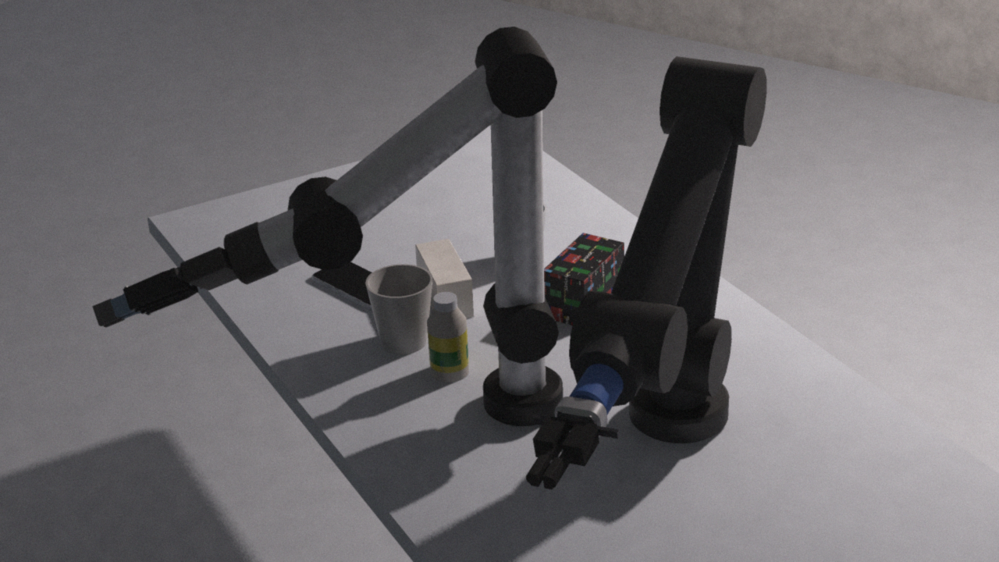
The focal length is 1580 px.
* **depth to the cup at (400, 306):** 2.1 m
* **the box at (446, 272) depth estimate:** 2.2 m
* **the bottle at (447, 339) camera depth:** 2.0 m
